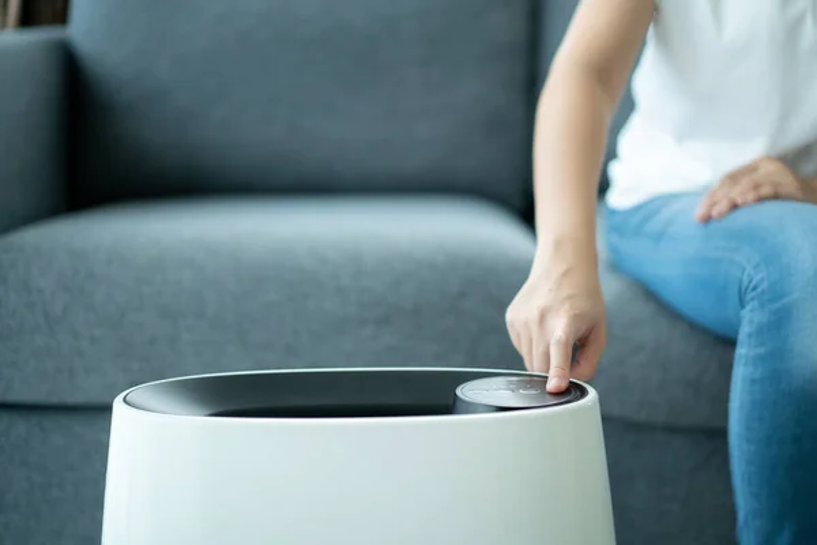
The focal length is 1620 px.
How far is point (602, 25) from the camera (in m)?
1.94
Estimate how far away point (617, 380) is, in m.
2.00
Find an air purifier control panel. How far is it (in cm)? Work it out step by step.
Pixel: (511, 394)
Edge pixels: (455, 397), (584, 393)
Size in the image = √((584 - 455)² + (397 - 393)²) = 129 px
Actual size ≈ 10.7 cm
Distance from the camera = focal length · actual size / size in the image = 1620 · 10.7 / 129 = 134.4 cm
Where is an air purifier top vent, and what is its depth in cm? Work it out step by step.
Pixel: (345, 393)
Edge pixels: (124, 397), (586, 393)
Size in the image = √((586 - 124)² + (397 - 393)²) = 462 px
Actual size ≈ 41.0 cm
Distance from the camera = focal length · actual size / size in the image = 1620 · 41.0 / 462 = 143.8 cm
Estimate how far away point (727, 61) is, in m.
2.05
